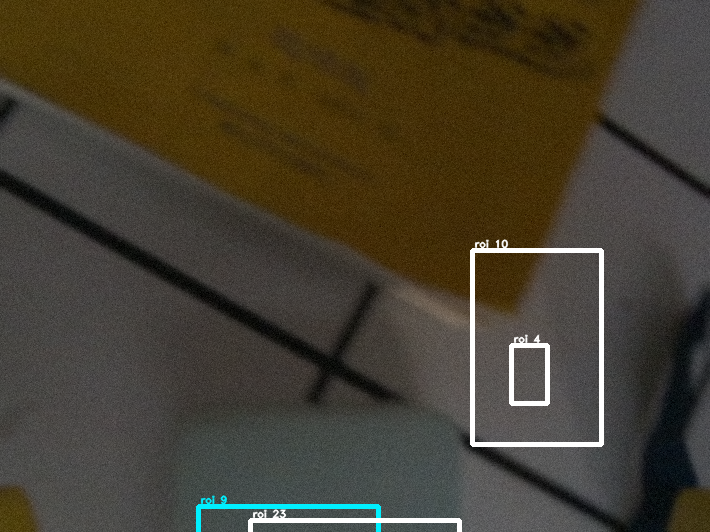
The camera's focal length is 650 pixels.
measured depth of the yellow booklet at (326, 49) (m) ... 0.155
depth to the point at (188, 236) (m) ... 0.161
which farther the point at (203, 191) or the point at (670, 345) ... point at (670, 345)
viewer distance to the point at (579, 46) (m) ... 0.165
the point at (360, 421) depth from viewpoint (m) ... 0.141
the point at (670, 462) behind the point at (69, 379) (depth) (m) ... 0.024
